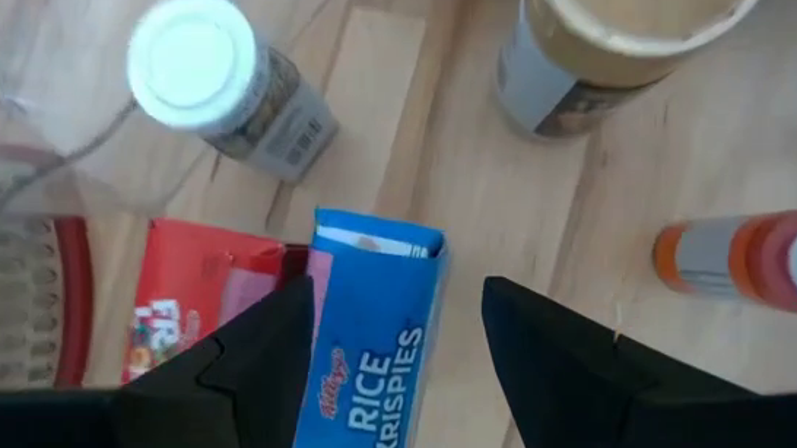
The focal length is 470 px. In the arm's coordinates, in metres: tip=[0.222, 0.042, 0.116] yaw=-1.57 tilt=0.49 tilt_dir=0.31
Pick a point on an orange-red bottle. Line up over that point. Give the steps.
Orange-red bottle: pixel (749, 259)
Spot straight below the gripper: (403, 299)
Error right in the image: about 0.113 m
Error up in the image: about 0.010 m
Image right, in the arm's axes = (cos(yaw), sin(yaw)) = (cos(-1.57), sin(-1.57)) = (0.001, -1.000)
Image up, in the arm's axes = (-sin(yaw), cos(yaw)) = (1.000, 0.001)
Move = error right * image right + error up * image up = 0.113 * (0.001, -1.000) + 0.010 * (1.000, 0.001) = (0.010, -0.113) m
Target = tip + move = (0.222, 0.042) + (0.010, -0.113) = (0.232, -0.071) m
Length of the move = sqrt(0.010^2 + (-0.113)^2) = 0.113 m
Lined up to begin with (within 0.02 m)? 0.113 >= 0.02, so no
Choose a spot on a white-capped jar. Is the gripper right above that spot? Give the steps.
White-capped jar: pixel (203, 60)
Spot straight below the gripper: (403, 299)
Error right in the image: about -0.063 m
Error up in the image: about 0.073 m
Image right, in the arm's axes = (cos(yaw), sin(yaw)) = (cos(-1.57), sin(-1.57)) = (0.001, -1.000)
Image up, in the arm's axes = (-sin(yaw), cos(yaw)) = (1.000, 0.001)
Move = error right * image right + error up * image up = -0.063 * (0.001, -1.000) + 0.073 * (1.000, 0.001) = (0.073, 0.063) m
Target = tip + move = (0.222, 0.042) + (0.073, 0.063) = (0.295, 0.105) m
Length of the move = sqrt(0.073^2 + 0.063^2) = 0.096 m
Lined up (within 0.02 m)? 0.096 >= 0.02, so no
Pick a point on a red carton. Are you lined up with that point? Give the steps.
Red carton: pixel (187, 317)
Spot straight below the gripper: (403, 299)
Error right in the image: about -0.059 m
Error up in the image: about -0.006 m
Image right, in the arm's axes = (cos(yaw), sin(yaw)) = (cos(-1.57), sin(-1.57)) = (0.001, -1.000)
Image up, in the arm's axes = (-sin(yaw), cos(yaw)) = (1.000, 0.001)
Move = error right * image right + error up * image up = -0.059 * (0.001, -1.000) + (-0.006) * (1.000, 0.001) = (-0.006, 0.059) m
Target = tip + move = (0.222, 0.042) + (-0.006, 0.059) = (0.216, 0.101) m
Length of the move = sqrt((-0.006)^2 + 0.059^2) = 0.059 m
Lined up (within 0.02 m)? 0.059 >= 0.02, so no
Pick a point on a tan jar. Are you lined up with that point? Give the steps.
Tan jar: pixel (632, 24)
Spot straight below the gripper: (403, 299)
Error right in the image: about 0.062 m
Error up in the image: about 0.073 m
Image right, in the arm's axes = (cos(yaw), sin(yaw)) = (cos(-1.57), sin(-1.57)) = (0.001, -1.000)
Image up, in the arm's axes = (-sin(yaw), cos(yaw)) = (1.000, 0.001)
Move = error right * image right + error up * image up = 0.062 * (0.001, -1.000) + 0.073 * (1.000, 0.001) = (0.073, -0.062) m
Target = tip + move = (0.222, 0.042) + (0.073, -0.062) = (0.295, -0.020) m
Length of the move = sqrt(0.073^2 + (-0.062)^2) = 0.096 m
Lined up (within 0.02 m)? 0.096 >= 0.02, so no
